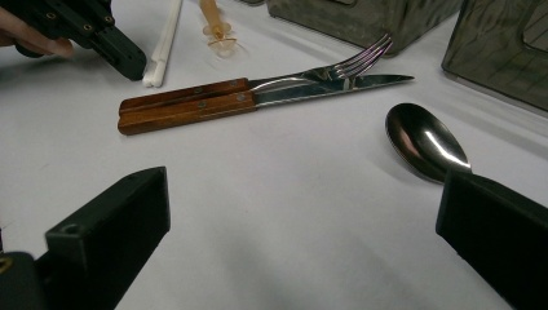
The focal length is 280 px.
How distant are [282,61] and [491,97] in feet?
0.478

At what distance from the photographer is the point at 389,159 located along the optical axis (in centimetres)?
15.1

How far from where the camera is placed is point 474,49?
16.8cm

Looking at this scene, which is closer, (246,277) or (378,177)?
(246,277)

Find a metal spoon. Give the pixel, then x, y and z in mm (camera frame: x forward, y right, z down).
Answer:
(427, 138), at (139, 76, -8)

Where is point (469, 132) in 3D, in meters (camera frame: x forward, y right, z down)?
(0.156, 0.110, -0.013)

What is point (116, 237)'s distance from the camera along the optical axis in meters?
0.062

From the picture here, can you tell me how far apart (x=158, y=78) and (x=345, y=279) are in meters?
0.214

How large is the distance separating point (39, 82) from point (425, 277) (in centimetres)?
35.6

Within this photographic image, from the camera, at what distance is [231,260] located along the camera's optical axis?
13.0cm

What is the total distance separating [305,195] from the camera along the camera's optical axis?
14.6cm

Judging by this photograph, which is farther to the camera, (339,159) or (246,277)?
(339,159)

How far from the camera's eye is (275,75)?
218 millimetres

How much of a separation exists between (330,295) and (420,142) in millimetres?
84

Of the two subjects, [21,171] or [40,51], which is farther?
[40,51]

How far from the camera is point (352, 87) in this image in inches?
7.46

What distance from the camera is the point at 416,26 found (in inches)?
8.20

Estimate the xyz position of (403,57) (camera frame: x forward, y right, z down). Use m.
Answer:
(0.209, 0.097, -0.073)
